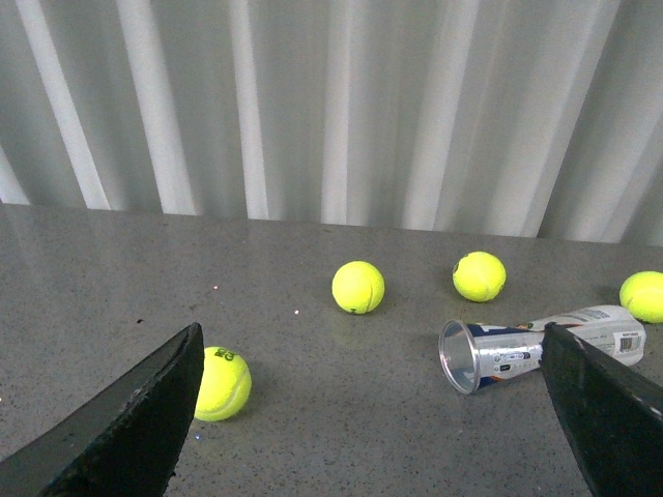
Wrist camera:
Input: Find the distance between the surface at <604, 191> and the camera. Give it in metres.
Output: 0.701 m.
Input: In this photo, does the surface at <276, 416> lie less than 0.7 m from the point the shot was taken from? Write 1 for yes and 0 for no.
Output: 1
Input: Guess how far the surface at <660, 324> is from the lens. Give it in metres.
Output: 0.553 m.
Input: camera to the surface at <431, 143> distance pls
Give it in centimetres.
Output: 67.0 cm.
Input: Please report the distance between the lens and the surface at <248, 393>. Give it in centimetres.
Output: 39.5 cm.
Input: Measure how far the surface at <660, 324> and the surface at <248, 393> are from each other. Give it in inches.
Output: 21.6 in.
